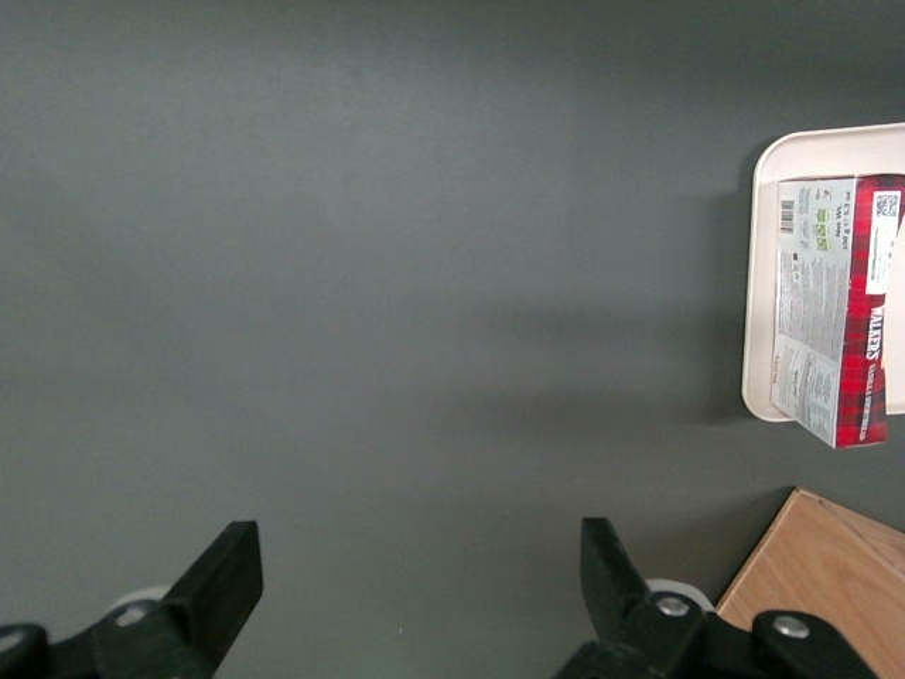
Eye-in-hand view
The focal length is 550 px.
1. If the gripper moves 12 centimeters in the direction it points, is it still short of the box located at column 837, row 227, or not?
yes
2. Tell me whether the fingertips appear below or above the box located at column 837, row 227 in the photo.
below
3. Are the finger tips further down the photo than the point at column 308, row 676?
no
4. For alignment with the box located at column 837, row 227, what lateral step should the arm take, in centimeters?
30.2 centimeters right
